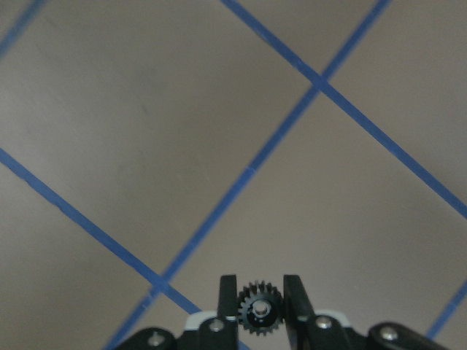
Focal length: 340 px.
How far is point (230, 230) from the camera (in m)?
0.318
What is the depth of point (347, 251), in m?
0.324
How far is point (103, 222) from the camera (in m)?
0.312
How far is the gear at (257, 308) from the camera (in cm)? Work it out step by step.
Physical size: about 1.7 cm
Edges: (238, 308), (282, 308)
Size in the image = 282 - 238 = 44 px
Distance from the camera = focal length * physical size / size in the image = 340 * 1.7 / 44 = 13.1 cm
